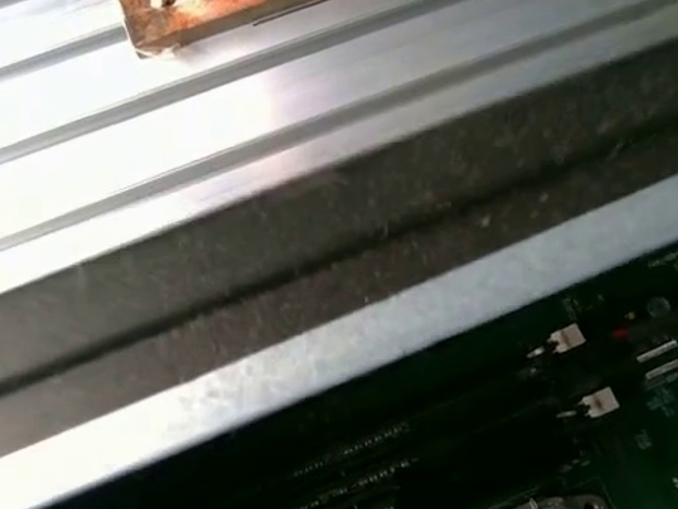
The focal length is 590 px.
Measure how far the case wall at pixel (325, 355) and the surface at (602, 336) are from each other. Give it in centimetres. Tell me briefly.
Just about 16.5 centimetres.
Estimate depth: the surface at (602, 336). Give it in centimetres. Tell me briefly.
Approximately 19.1 centimetres.
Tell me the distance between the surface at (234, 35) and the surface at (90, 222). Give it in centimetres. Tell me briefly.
I get 10.2 centimetres.
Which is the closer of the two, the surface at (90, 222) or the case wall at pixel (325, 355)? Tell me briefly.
It's the case wall at pixel (325, 355).
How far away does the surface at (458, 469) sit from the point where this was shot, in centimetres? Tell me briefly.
I'd say 18.6 centimetres.
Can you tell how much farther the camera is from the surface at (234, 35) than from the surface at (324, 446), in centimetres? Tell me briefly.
Close to 6.8 centimetres.
